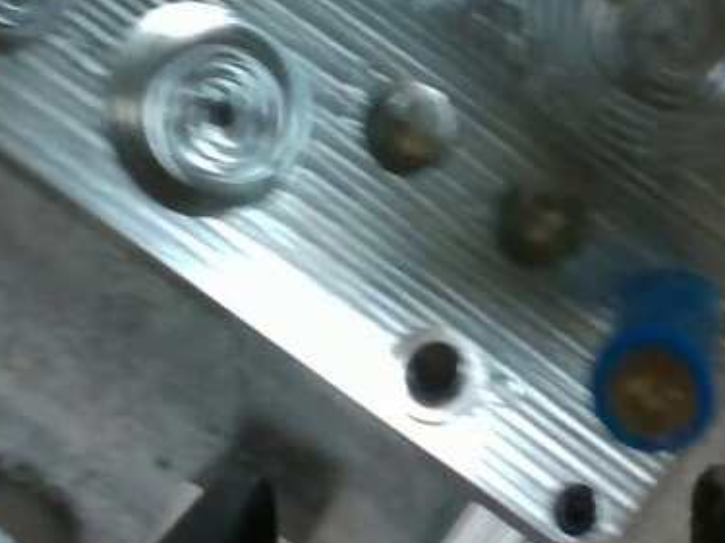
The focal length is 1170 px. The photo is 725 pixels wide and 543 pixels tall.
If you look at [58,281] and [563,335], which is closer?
[563,335]

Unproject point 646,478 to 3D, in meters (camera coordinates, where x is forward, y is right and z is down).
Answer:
(0.227, 0.055, 0.040)

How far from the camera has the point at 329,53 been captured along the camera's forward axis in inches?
8.85

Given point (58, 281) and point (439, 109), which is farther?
point (58, 281)

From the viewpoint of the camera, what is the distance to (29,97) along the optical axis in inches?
9.23

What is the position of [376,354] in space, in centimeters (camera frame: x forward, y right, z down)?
(23.1, 0.3, 1.6)

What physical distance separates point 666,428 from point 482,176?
0.066 meters

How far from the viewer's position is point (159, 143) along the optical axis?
0.234 meters

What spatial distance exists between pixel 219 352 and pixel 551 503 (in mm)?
100

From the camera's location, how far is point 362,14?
0.223m

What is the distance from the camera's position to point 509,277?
22.6cm

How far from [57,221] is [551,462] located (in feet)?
0.457

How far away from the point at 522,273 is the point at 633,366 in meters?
0.046

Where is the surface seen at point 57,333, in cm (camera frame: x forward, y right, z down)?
(29.9, -7.6, 1.5)

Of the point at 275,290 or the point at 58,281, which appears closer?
the point at 275,290

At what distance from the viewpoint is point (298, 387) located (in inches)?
11.56

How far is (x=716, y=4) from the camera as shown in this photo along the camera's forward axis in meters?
0.215

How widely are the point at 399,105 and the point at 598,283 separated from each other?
0.168 feet

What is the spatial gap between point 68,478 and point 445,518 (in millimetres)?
95

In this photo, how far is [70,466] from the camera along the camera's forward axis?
303 mm

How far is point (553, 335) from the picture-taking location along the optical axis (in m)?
0.226
